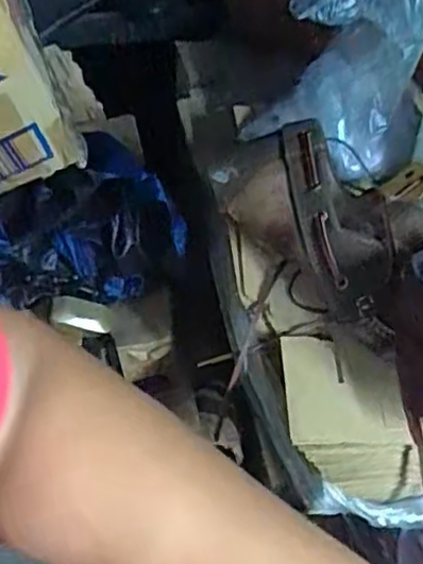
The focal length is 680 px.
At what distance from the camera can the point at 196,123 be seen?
68.1cm

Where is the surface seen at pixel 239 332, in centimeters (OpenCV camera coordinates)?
(2.0, 3.7, 48.9)

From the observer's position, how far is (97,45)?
78.0 cm

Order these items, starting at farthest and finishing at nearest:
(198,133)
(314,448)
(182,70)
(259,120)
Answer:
(182,70) > (198,133) > (259,120) > (314,448)

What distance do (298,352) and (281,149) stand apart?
0.468 ft

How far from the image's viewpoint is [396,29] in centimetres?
50.6

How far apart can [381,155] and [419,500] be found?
266 millimetres

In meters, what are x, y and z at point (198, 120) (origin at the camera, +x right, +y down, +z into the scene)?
(-0.012, -0.154, 0.684)

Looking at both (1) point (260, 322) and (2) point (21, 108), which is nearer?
(2) point (21, 108)

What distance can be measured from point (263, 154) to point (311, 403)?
7.17 inches

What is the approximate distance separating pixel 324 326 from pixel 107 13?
18.90 inches

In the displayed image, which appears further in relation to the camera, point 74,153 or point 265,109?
point 265,109

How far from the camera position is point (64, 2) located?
2.479 feet

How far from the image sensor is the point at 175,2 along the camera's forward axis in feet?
2.60

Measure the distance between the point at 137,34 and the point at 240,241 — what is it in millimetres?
381

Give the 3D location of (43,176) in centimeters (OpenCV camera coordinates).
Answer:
(-12.0, -7.3, 50.3)

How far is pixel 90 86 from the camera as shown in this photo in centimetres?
79.0

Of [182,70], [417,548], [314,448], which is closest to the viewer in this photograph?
[314,448]

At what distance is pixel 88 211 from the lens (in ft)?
1.81

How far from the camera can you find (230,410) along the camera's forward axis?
0.50m

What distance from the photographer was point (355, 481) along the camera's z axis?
1.399 feet

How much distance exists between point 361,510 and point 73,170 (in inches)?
12.42

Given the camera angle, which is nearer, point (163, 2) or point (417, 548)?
point (417, 548)
